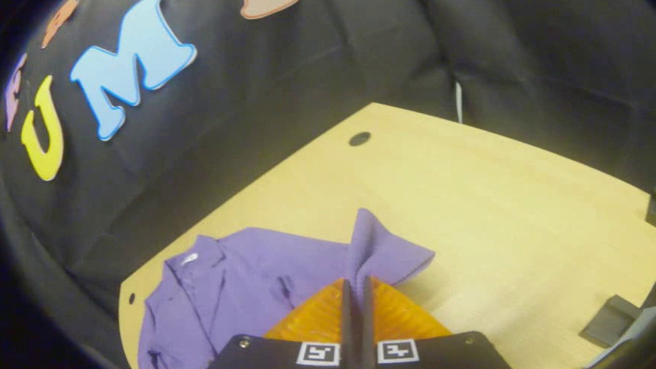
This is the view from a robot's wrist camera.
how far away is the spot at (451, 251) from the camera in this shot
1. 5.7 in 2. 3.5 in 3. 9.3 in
3
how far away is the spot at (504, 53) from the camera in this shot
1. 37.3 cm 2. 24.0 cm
1
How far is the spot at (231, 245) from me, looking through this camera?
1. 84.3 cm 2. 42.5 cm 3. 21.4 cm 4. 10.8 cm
2
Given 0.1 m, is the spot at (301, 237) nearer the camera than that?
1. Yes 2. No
2
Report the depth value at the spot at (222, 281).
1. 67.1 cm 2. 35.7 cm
2
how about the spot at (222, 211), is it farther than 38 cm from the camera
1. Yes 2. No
1
